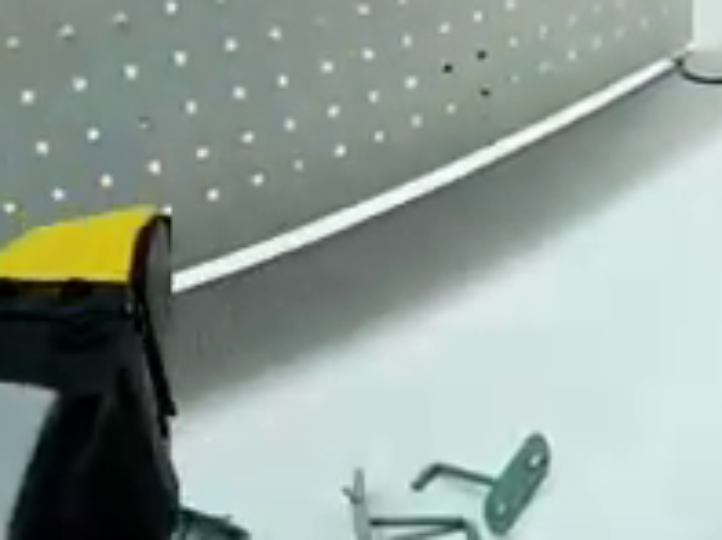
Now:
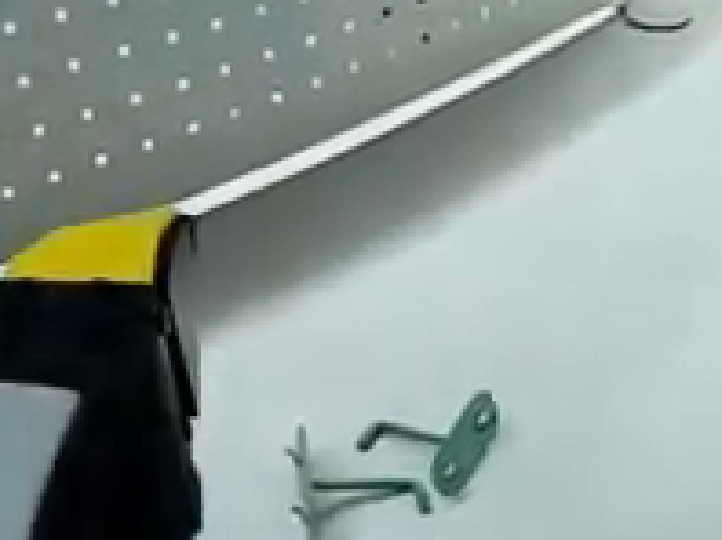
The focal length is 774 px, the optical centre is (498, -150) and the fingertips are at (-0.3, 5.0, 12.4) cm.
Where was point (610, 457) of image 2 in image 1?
[656, 497]
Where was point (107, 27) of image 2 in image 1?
[175, 84]
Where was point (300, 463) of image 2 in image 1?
[356, 502]
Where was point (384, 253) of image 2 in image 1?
[446, 303]
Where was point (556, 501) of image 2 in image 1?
out of view
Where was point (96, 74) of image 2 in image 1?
[164, 129]
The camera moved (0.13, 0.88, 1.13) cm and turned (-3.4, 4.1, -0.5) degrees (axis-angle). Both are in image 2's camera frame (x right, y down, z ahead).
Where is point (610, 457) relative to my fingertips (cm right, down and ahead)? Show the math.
Match in image 1: (656, 497)
Lens distortion: too large to triangulate
Estimated depth ≈ 20.7 cm
Right of the camera ≈ 3.9 cm
Down from the camera ≈ 21.2 cm
Offset = (right, down, depth) − fingertips = (3.9, 21.2, 20.7) − (-0.3, 5.0, 12.4) = (4.2, 16.2, 8.3) cm
Between the fingers? no
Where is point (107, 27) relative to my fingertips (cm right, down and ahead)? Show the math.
Match in image 1: (175, 84)
Lens distortion: too large to triangulate
Estimated depth ≈ 31.4 cm
Right of the camera ≈ -17.8 cm
Down from the camera ≈ 8.0 cm
Offset = (right, down, depth) − fingertips = (-17.8, 8.0, 31.4) − (-0.3, 5.0, 12.4) = (-17.5, 3.0, 19.0) cm
Between the fingers? no
